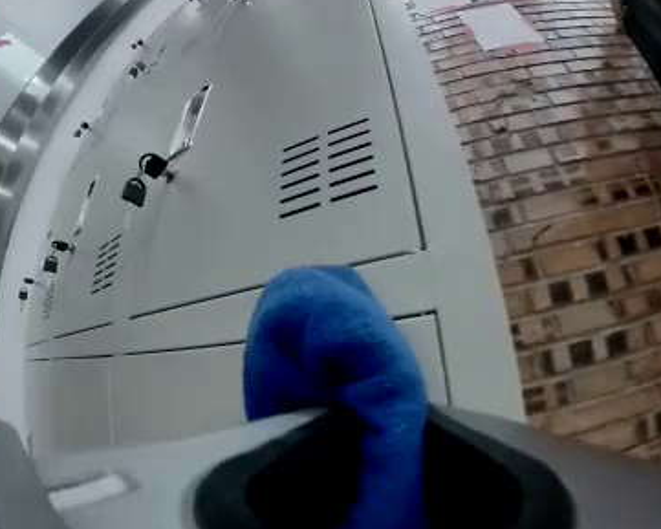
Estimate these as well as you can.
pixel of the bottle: Bottle not found
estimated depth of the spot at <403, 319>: 0.124 m
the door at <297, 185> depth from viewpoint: 0.180 m
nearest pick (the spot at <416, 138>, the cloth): The cloth
